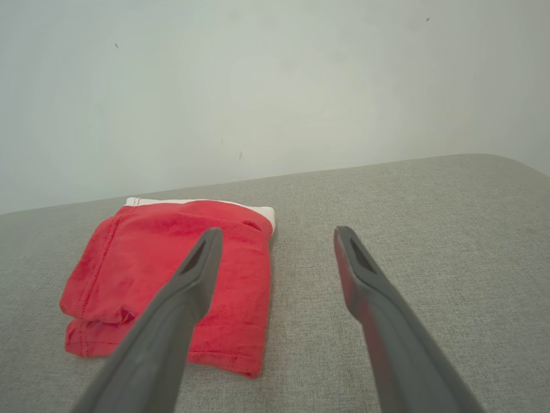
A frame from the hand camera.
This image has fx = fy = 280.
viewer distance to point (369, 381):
161 millimetres
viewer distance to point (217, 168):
648 millimetres
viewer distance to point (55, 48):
568 millimetres
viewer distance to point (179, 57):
559 millimetres
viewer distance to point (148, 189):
679 millimetres
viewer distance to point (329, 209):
333 millimetres
